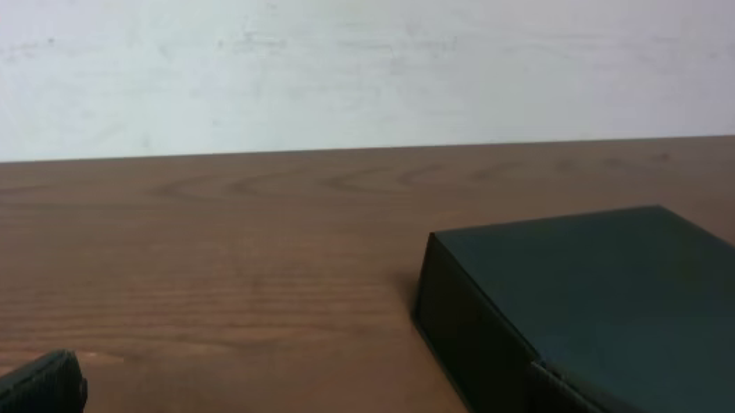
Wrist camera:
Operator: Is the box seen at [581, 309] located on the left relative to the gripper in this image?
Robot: Nope.
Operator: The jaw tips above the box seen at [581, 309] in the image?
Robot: Nope.
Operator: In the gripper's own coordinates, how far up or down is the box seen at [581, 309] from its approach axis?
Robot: Down by 7.9 cm.
